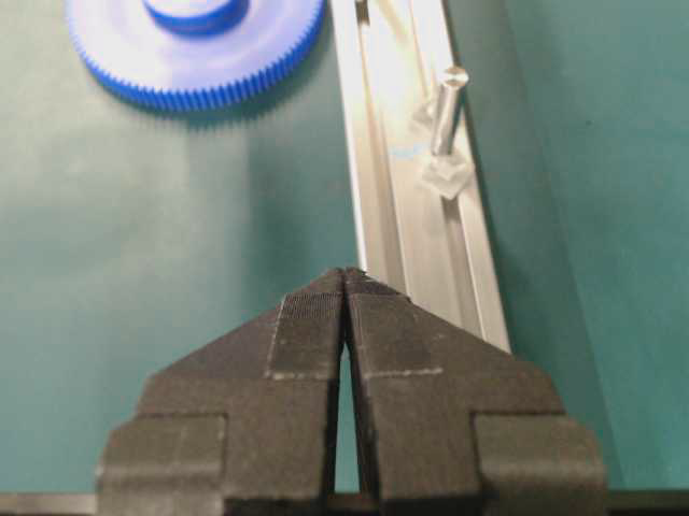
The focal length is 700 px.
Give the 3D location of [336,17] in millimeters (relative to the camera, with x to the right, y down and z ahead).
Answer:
(-2, -143, 398)

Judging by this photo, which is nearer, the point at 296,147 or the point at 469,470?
the point at 469,470

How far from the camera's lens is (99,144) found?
38.5 centimetres

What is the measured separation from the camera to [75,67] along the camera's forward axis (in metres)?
0.409

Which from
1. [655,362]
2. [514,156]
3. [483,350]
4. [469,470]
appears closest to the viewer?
[469,470]

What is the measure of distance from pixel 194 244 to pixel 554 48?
23.4 cm

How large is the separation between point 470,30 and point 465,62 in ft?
0.081

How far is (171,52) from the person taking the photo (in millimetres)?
404

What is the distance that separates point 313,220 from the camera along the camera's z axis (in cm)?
36.0

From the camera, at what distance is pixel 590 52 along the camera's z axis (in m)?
0.403

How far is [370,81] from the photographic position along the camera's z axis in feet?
1.241

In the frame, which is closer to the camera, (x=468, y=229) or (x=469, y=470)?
(x=469, y=470)

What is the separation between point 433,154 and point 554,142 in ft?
0.254

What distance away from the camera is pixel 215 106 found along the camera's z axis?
0.392m

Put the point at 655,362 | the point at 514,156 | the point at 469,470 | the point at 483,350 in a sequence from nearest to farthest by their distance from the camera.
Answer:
the point at 469,470 → the point at 483,350 → the point at 655,362 → the point at 514,156

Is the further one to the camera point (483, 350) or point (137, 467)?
point (483, 350)

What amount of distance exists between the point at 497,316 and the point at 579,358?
0.045m

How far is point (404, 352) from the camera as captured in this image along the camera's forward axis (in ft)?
0.342

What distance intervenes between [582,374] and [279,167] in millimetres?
185

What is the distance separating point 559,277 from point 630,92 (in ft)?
0.410

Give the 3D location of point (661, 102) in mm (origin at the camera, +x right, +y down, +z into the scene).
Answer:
(177, -92, 386)

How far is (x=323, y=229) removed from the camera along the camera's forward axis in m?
0.357

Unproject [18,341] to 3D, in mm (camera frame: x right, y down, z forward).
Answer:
(-155, 35, 337)
